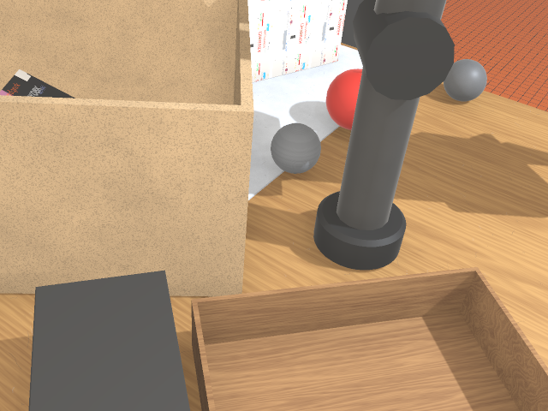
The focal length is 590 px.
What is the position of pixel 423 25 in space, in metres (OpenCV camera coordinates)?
(0.097, -0.117, 0.383)

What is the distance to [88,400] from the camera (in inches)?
12.35

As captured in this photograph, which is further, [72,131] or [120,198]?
[120,198]

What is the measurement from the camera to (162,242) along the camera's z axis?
0.436 m

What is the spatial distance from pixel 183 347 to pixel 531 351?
0.242 meters

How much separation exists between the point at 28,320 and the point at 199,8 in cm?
33.3

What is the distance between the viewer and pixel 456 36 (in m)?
2.654

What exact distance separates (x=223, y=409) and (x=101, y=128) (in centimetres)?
20.2

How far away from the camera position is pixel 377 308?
1.494 ft

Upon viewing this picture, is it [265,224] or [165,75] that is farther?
[165,75]

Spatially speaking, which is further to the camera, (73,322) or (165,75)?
(165,75)

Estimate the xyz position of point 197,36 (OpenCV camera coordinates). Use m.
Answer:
(-0.078, -0.172, 0.600)

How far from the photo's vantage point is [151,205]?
41.4 cm

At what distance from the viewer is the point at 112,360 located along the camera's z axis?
0.334 metres

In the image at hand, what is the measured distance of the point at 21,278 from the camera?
0.451m

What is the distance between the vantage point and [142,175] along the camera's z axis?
0.398 m

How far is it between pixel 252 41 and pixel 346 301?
0.412 meters
